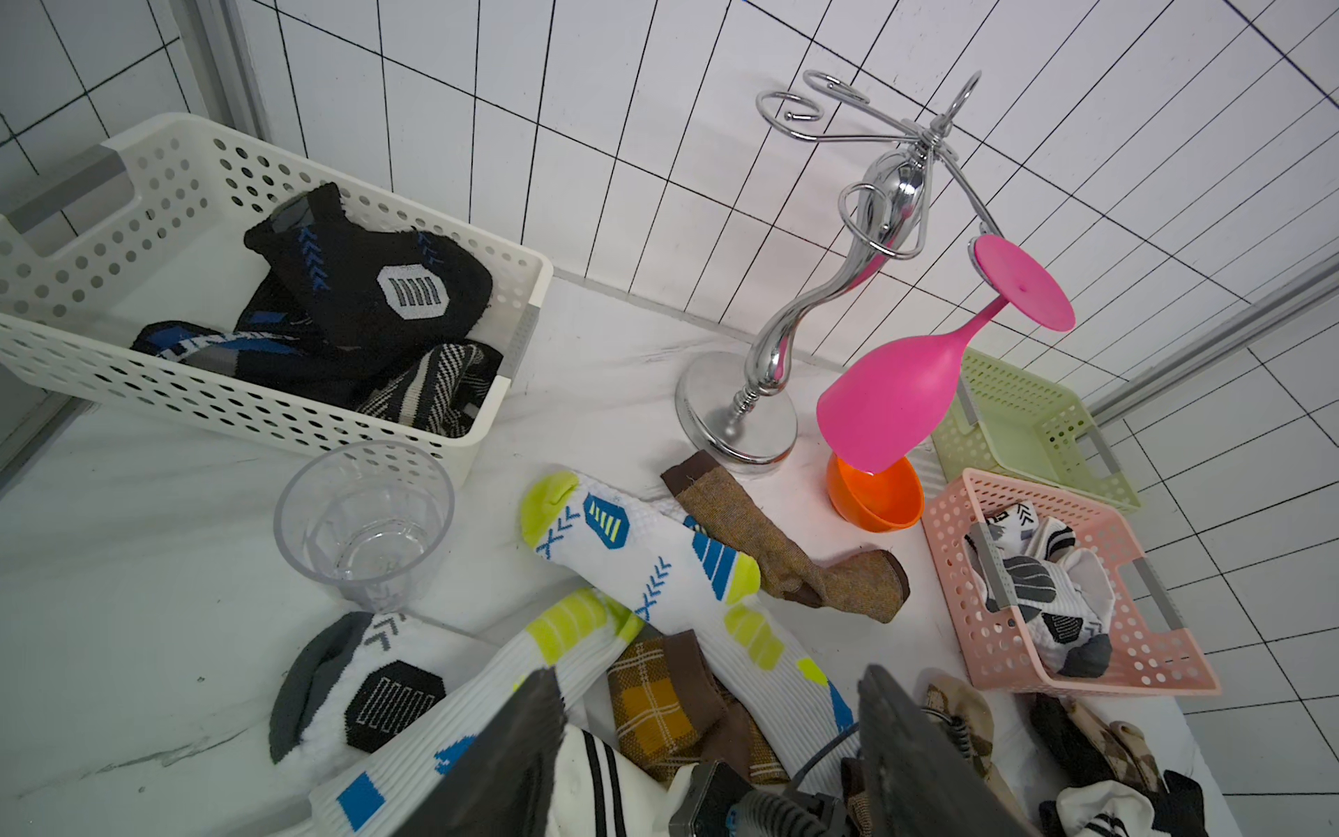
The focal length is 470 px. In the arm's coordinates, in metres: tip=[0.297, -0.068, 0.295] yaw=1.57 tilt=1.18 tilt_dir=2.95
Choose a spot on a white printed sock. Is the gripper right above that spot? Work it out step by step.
White printed sock: pixel (685, 582)
Spot straight below the gripper: (507, 775)
Error right in the picture ≈ 0.109 m
Error up in the picture ≈ 0.121 m
Picture right, in the arm's axes = (cos(yaw), sin(yaw)) = (cos(1.57), sin(1.57)) = (0.001, 1.000)
Picture up, in the arm's axes = (-sin(yaw), cos(yaw)) = (-1.000, 0.001)
Move = error right * picture right + error up * picture up = 0.109 * (0.001, 1.000) + 0.121 * (-1.000, 0.001) = (-0.121, 0.109) m
Target = tip + move = (0.297, -0.068) + (-0.121, 0.109) = (0.176, 0.041) m
Distance to move = sqrt((-0.121)^2 + 0.109^2) = 0.163 m
Lined up (within 0.02 m)? 0.163 >= 0.02, so no
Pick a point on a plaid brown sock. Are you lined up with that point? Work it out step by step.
Plaid brown sock: pixel (862, 585)
Spot straight below the gripper: (507, 775)
Error right in the picture ≈ 0.287 m
Error up in the picture ≈ 0.143 m
Picture right, in the arm's axes = (cos(yaw), sin(yaw)) = (cos(1.57), sin(1.57)) = (0.001, 1.000)
Picture up, in the arm's axes = (-sin(yaw), cos(yaw)) = (-1.000, 0.001)
Move = error right * picture right + error up * picture up = 0.287 * (0.001, 1.000) + 0.143 * (-1.000, 0.001) = (-0.143, 0.287) m
Target = tip + move = (0.297, -0.068) + (-0.143, 0.287) = (0.154, 0.219) m
Distance to move = sqrt((-0.143)^2 + 0.287^2) = 0.321 m
Lined up (within 0.02 m)? 0.321 >= 0.02, so no
